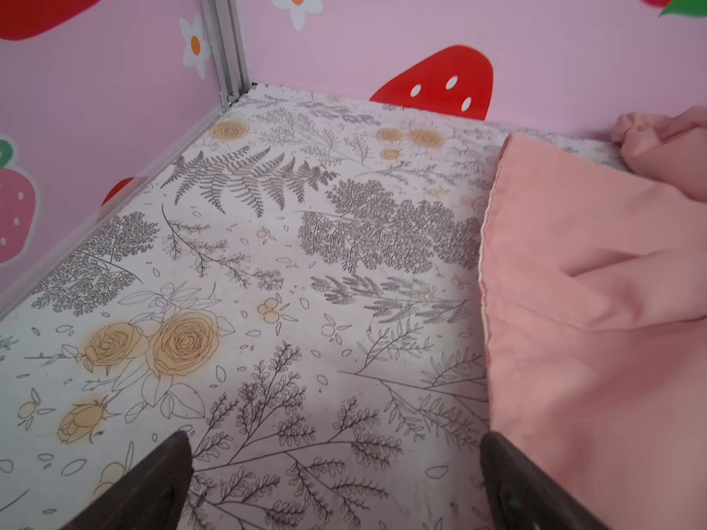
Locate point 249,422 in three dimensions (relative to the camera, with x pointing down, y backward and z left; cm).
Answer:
(7.5, -14.5, 5.3)

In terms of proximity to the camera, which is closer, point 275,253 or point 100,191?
point 275,253

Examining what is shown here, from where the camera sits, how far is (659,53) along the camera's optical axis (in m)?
0.320

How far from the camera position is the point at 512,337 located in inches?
6.72

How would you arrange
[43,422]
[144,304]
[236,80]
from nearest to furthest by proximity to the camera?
[43,422] → [144,304] → [236,80]

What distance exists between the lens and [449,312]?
19.4 centimetres

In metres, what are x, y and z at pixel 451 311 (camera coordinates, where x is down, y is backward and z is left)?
(0.029, -0.194, -0.063)

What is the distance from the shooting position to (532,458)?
13.0cm

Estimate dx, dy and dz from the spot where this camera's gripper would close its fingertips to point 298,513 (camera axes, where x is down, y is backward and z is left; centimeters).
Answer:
(4.7, -3.2, 1.9)

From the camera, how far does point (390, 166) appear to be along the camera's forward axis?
0.296 meters

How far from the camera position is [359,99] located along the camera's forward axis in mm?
395

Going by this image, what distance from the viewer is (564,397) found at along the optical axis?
0.147 metres

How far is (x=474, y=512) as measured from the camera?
5.05 inches

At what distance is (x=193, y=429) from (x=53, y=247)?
18.3cm

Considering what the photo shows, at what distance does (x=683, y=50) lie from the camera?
316 millimetres

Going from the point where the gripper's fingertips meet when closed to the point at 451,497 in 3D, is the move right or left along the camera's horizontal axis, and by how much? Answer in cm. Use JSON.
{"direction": "right", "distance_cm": 5.0}

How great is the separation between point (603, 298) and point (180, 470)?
0.762ft

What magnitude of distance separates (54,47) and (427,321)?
1.209ft

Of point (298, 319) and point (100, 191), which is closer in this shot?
point (298, 319)

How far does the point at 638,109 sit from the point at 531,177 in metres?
0.207

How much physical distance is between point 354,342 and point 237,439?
3.03 inches

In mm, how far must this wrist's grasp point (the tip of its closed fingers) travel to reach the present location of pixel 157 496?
49

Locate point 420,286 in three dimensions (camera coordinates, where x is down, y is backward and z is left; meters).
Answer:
(0.015, -0.206, -0.045)

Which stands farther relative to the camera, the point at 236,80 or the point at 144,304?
the point at 236,80

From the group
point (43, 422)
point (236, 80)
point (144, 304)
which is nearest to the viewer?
point (43, 422)

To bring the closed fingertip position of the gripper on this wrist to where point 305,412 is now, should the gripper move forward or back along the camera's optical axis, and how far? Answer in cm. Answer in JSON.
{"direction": "forward", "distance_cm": 5.9}

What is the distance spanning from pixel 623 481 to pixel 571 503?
0.086 m
